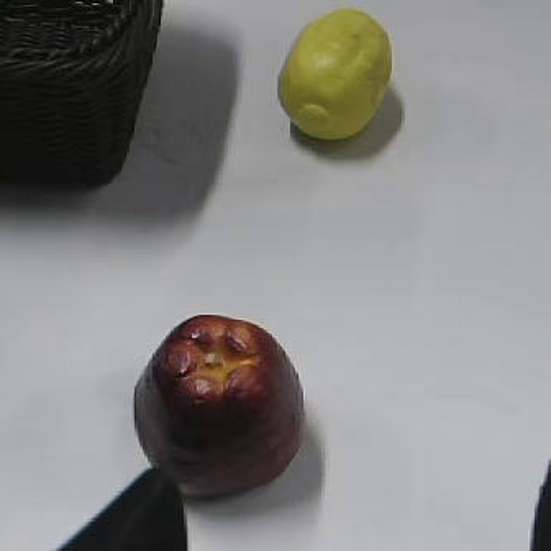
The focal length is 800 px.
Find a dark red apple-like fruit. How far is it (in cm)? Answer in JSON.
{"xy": [222, 407], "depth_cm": 32.2}
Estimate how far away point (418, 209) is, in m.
0.488
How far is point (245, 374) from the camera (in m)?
0.326
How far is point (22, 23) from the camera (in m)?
0.535
